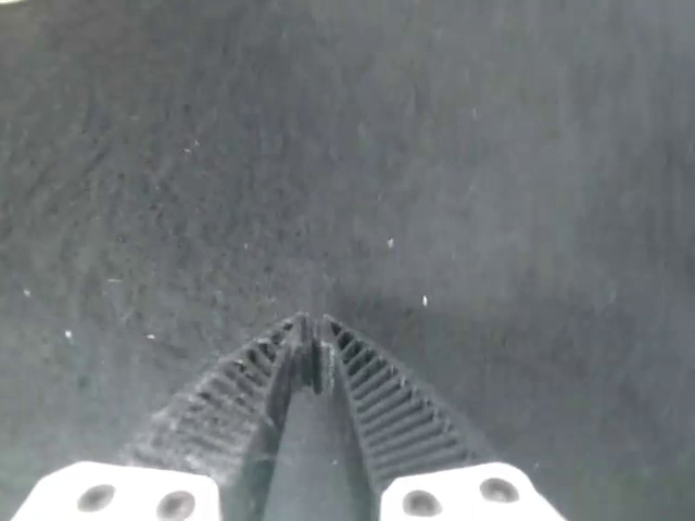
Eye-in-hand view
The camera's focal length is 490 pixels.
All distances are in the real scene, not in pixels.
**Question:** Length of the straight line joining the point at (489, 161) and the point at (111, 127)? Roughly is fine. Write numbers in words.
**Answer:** One hundred nine millimetres

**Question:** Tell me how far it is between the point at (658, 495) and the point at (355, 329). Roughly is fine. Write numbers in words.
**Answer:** Ninety-six millimetres

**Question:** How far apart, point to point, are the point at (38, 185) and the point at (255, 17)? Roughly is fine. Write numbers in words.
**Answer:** Seventy-nine millimetres

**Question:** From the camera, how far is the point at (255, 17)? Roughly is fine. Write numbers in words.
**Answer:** One hundred forty-four millimetres

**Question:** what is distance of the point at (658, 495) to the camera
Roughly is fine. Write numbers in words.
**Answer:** One hundred thirty-six millimetres

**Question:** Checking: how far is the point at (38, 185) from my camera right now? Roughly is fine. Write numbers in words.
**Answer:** One hundred forty-one millimetres

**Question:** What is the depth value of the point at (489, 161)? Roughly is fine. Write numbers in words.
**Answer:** One hundred forty-one millimetres

